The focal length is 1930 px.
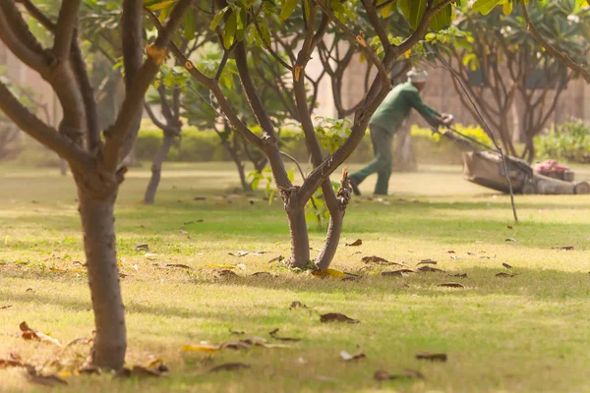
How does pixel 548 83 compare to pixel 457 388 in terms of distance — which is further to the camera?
pixel 548 83

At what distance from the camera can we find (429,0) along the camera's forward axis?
1209 centimetres

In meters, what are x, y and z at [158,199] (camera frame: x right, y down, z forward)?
(-2.09, 0.05, 29.64)

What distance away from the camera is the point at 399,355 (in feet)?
26.9

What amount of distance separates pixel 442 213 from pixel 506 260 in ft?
30.0

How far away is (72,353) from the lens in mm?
8411

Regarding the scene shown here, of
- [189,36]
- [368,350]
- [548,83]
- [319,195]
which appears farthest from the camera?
[548,83]

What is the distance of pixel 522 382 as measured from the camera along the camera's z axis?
7291 millimetres

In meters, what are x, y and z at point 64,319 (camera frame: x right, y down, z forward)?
(-1.18, 0.63, 9.88)

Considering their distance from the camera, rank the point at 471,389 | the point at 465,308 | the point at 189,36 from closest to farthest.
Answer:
the point at 471,389
the point at 465,308
the point at 189,36

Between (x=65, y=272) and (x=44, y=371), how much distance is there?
18.5 ft

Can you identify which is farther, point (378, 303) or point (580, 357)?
point (378, 303)

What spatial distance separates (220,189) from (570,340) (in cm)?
2681

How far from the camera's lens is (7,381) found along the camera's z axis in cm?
747

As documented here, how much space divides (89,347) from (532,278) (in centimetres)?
479

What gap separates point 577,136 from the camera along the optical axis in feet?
182

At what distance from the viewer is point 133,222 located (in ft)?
72.8

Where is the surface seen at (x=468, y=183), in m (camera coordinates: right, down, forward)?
(3.49, -0.27, 38.79)

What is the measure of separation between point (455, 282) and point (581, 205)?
45.7 ft

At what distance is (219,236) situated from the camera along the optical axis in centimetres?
1882

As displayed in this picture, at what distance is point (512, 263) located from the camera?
47.0 ft

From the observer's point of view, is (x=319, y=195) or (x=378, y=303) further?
(x=319, y=195)

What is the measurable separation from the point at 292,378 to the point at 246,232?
12108 mm
